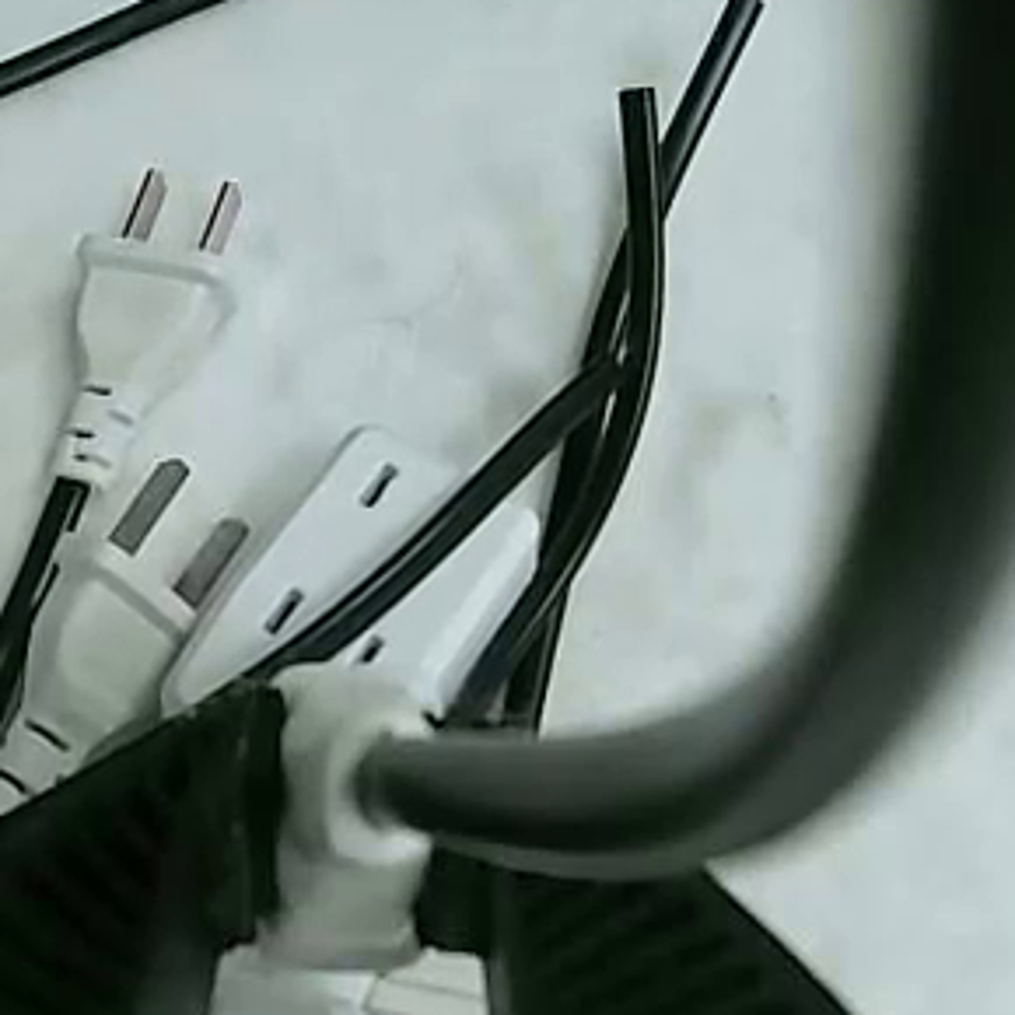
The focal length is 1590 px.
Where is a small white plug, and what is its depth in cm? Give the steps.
Location: (155, 306)
Edge pixels: (74, 322), (214, 336)
Size in pixels = sqrt((214 - 74)**2 + (336 - 322)**2) = 141 px
Physical size ~ 2.1 cm
Depth = focal length * physical size / size in pixels = 1590 * 2.1 / 141 = 23.7 cm
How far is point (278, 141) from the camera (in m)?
0.263
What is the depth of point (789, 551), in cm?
22.0
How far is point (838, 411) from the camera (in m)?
0.231
